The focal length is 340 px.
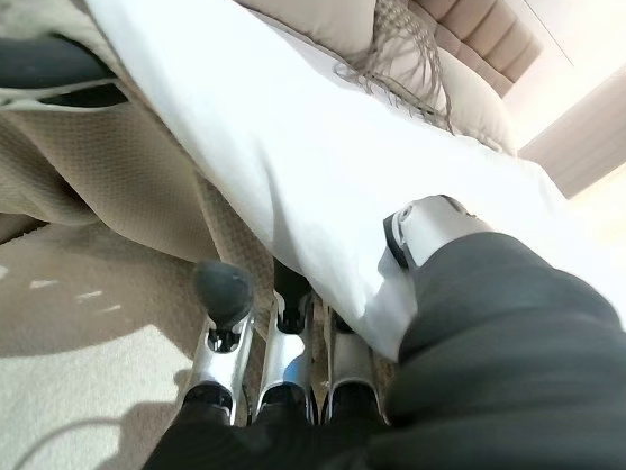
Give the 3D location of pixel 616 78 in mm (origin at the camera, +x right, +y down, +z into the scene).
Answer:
(1878, -970, 2110)

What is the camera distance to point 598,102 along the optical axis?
222.2 centimetres

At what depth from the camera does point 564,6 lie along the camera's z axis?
64.76 inches

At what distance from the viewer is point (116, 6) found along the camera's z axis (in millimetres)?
88

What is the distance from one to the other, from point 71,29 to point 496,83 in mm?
2144

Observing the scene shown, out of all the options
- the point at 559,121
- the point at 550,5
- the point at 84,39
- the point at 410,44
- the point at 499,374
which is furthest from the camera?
the point at 559,121

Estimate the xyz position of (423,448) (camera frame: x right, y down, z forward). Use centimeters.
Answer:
(1.6, 3.1, 4.9)

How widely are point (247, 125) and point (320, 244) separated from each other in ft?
0.120

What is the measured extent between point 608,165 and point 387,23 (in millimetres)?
2270

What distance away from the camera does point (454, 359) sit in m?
0.052

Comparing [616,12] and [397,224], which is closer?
[397,224]

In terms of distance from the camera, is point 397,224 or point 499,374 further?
point 397,224

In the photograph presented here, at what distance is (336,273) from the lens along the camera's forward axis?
0.091 m

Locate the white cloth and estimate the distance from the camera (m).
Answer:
(300, 181), 0.094 m

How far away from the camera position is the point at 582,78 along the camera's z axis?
6.863 ft

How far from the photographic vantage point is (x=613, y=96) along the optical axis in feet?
7.101

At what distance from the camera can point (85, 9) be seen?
3.44 inches

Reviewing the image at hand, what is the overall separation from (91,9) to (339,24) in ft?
3.463
